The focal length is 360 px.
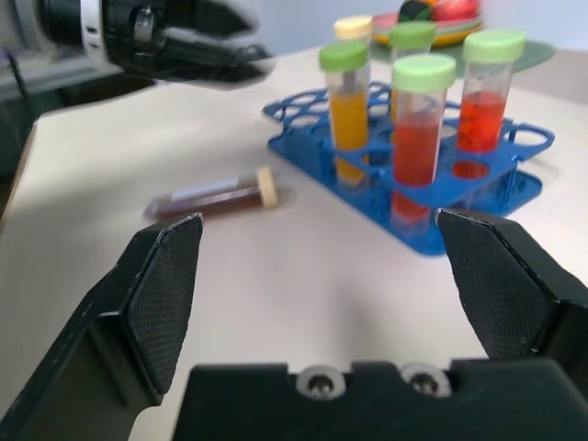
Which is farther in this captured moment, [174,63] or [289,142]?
[289,142]

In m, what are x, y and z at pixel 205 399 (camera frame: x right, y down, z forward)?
(-0.011, 0.023, 0.046)

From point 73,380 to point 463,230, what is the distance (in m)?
0.09

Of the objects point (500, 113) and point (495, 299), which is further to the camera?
point (500, 113)

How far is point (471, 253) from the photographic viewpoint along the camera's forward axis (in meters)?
0.09

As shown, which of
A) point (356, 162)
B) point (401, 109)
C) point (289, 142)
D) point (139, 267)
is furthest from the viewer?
point (289, 142)

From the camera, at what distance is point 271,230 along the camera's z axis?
0.28 meters

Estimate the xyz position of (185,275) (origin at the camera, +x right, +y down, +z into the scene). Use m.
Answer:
(-0.025, 0.013, 0.087)

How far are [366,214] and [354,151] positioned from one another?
4.9 cm

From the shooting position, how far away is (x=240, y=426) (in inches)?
1.66

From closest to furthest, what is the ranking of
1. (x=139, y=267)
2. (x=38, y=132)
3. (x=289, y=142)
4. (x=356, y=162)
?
(x=139, y=267)
(x=356, y=162)
(x=289, y=142)
(x=38, y=132)

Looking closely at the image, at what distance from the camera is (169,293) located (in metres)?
0.08

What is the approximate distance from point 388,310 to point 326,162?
145 millimetres

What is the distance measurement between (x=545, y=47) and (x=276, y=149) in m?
0.46

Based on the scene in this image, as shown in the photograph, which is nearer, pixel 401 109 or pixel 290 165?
pixel 401 109

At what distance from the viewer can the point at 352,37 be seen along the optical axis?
0.31m

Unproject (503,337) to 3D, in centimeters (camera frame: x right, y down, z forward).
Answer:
(4.3, 2.4, 7.3)

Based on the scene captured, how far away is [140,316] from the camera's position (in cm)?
6.4

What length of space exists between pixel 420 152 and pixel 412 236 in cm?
6.0

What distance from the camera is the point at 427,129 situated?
0.682 feet

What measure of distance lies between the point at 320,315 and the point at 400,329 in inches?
1.74

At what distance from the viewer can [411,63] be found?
196 millimetres

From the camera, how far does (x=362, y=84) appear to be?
25.3 centimetres
